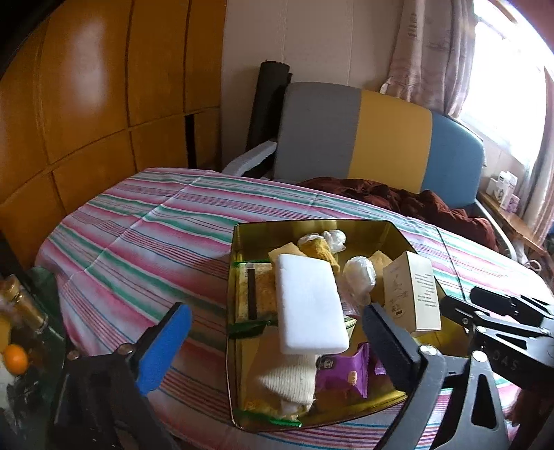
The camera is separated from the white foam block located at x=307, y=304 by 6.8 inches.
The distance from the camera to the point at x=183, y=246 comes out to 13.7 inches.
From the viewpoint, the purple packet located at x=342, y=374 is farther than the knitted cloth located at x=291, y=377 by approximately 0.8 inches.
The distance from the camera to the gold tin located at x=311, y=224 is 13.4 inches.
Comparing how far the striped tablecloth located at x=145, y=235 and the point at x=375, y=335 are from the camera, the nearer is the point at x=375, y=335.
From the camera's viewpoint, the closer of the point at x=427, y=167 and the point at x=443, y=227 is the point at x=443, y=227.
